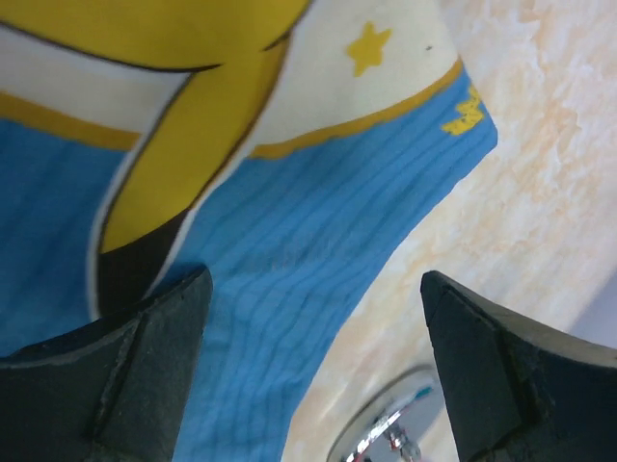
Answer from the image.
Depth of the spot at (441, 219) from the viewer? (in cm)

In this image, the depth of the spot at (441, 219) is roughly 24.0 cm.

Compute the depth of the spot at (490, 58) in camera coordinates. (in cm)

The camera is separated from the spot at (490, 58) by 18.7 cm.

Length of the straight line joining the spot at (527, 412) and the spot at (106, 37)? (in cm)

The spot at (527, 412) and the spot at (106, 37) are 12.8 cm apart.

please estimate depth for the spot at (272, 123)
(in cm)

Measured from the camera, the spot at (272, 123) is 13.4 cm away.

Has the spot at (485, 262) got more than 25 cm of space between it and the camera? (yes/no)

yes

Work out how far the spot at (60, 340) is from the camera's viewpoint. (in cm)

Measured from the camera, the spot at (60, 340) is 8.2 cm away.

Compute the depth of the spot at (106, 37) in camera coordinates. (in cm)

The image puts the spot at (106, 37) at a depth of 9.3 cm.

